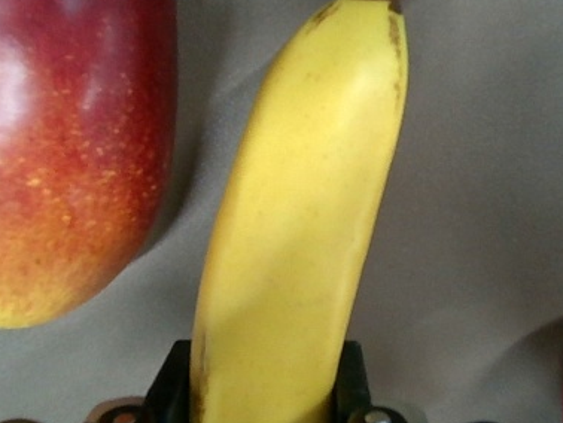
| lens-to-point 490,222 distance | 0.181 m |
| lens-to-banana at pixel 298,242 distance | 0.121 m |
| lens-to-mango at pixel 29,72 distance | 0.115 m |
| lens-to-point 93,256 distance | 0.141 m |
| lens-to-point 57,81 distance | 0.117 m |
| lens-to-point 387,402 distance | 0.197 m |
